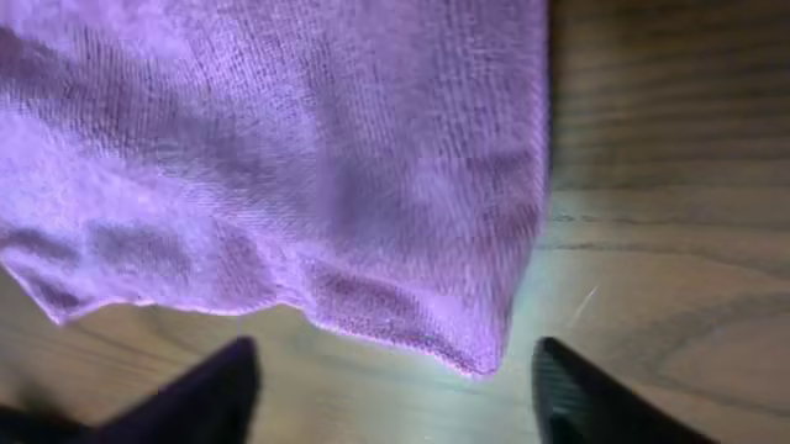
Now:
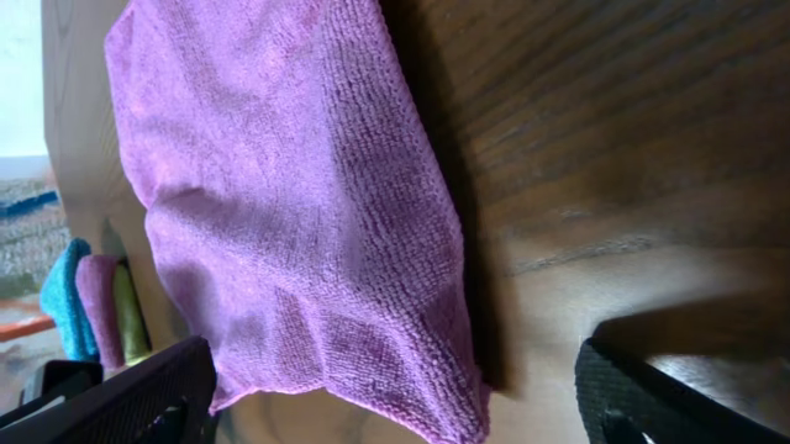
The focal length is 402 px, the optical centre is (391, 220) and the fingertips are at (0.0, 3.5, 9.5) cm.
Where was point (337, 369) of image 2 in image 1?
[341, 309]
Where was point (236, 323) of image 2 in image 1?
[109, 232]
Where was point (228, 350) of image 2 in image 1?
[116, 271]
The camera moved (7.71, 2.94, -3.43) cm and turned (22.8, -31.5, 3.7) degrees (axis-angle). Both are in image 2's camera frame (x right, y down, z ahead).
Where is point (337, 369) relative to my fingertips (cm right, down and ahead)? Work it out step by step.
Same point in image 1: (341, 309)
Lens distortion: small
With the camera's turn undone = (341, 309) rotated by (-22.8, 31.5, -3.7) degrees = (606, 526)
Parallax in x = 606 − 337 = 269 px
Pixels from centre = 606 − 391 = 215 px
Depth = (focal length × move right − pixels from centre × move ahead) / parallax = (402 × 7.71 − 215 × (-3.43)) / 269 = (3099.42 − (-737.45)) / 269 = 3836.87 / 269 = 14.3 cm
Right of the camera = (x − centre x) × depth / focal length = (337 − 391) × 14.3 / 402 = -1.9 cm
Down from the camera = (y − centre y) × depth / focal length = (369 − 220) × 14.3 / 402 = 5.3 cm
Offset = (right, down, depth) − fingertips = (-1.9, 5.3, 14.3) − (0.0, 3.5, 9.5) = (-1.9, 1.8, 4.8) cm
Between the fingers? no
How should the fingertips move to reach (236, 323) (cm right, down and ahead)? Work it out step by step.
Same point in image 1: (109, 232)
Lens distortion: small
With the camera's turn undone = (109, 232) rotated by (-22.8, 31.5, -3.7) degrees = (363, 398)
Parallax in x = 363 − 236 = 127 px
Pixels from centre = 363 − 391 = -28 px
Depth = (focal length × move right − pixels from centre × move ahead) / parallax = (402 × 7.71 − (-28) × (-3.43)) / 127 = (3099.42 − 96.04) / 127 = 3003.38 / 127 = 23.6 cm
Right of the camera = (x − centre x) × depth / focal length = (236 − 391) × 23.6 / 402 = -9.1 cm
Down from the camera = (y − centre y) × depth / focal length = (323 − 220) × 23.6 / 402 = 6.0 cm
Offset = (right, down, depth) − fingertips = (-9.1, 6.0, 23.6) − (0.0, 3.5, 9.5) = (-9.1, 2.5, 14.1) cm
Between the fingers? no
